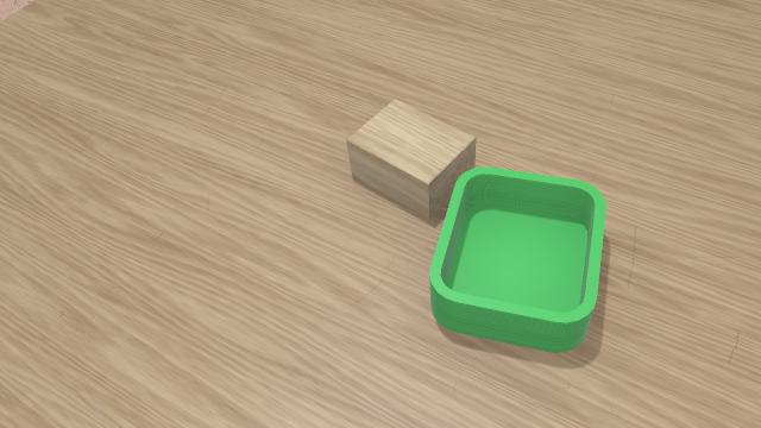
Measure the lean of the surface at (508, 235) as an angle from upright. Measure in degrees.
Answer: 90 deg
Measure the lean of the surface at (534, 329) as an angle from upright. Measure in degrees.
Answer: 0 deg
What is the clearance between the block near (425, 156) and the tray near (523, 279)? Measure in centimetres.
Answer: 1 centimetre
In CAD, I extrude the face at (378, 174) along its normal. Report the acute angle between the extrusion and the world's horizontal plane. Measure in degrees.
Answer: 0 deg
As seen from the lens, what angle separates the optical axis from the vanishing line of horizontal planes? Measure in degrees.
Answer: 49 deg
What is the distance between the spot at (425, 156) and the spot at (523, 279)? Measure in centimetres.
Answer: 9 centimetres
